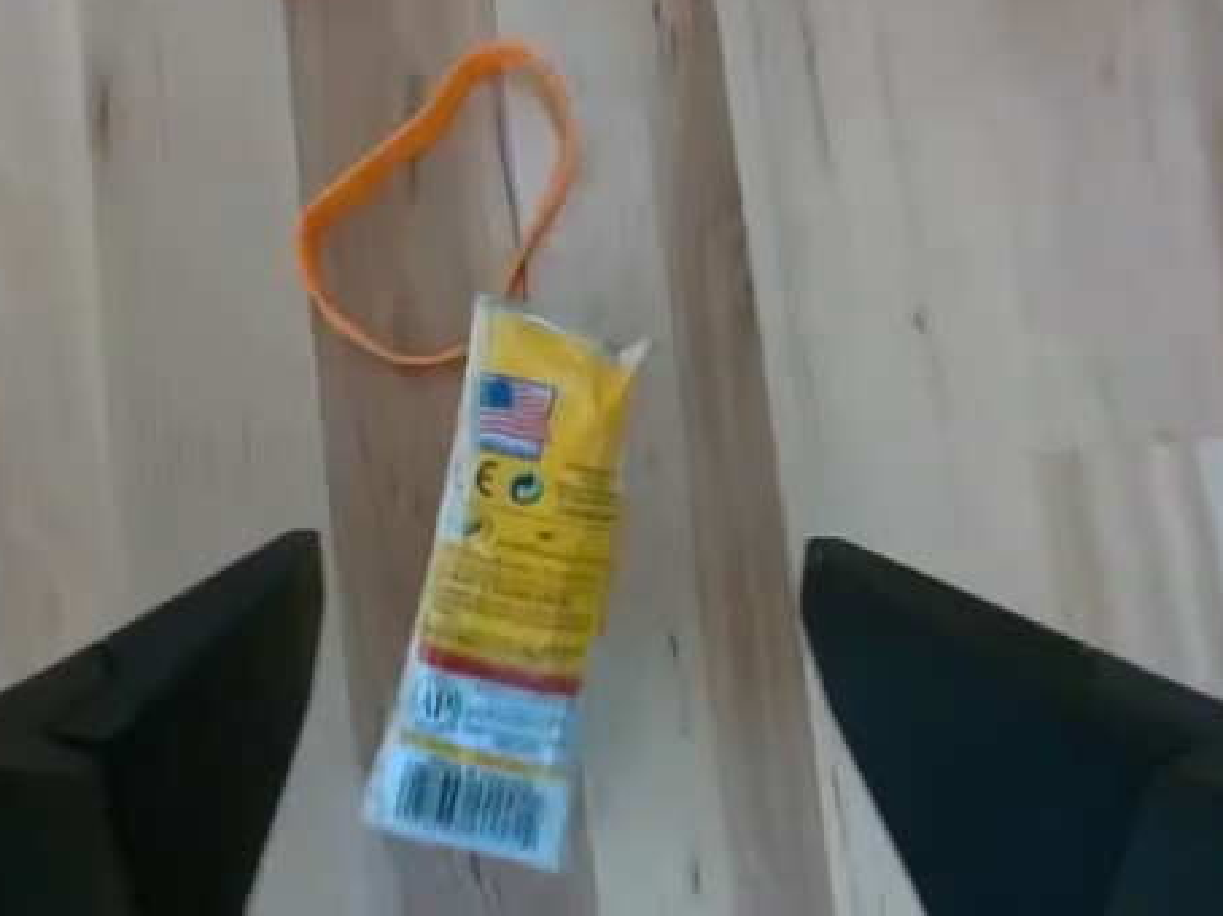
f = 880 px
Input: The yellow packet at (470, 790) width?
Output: Probably around 0.031m.
